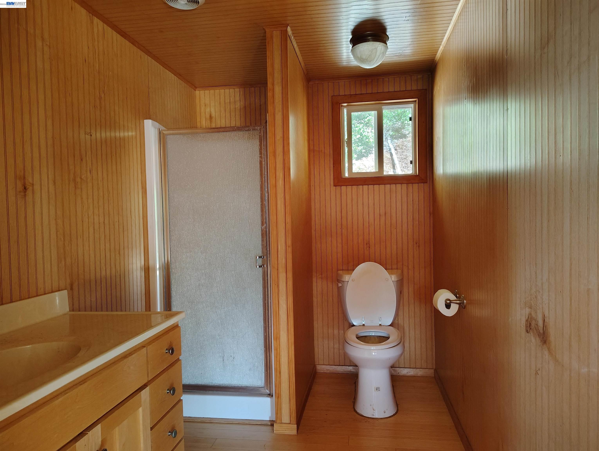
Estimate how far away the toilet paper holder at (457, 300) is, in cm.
223.5
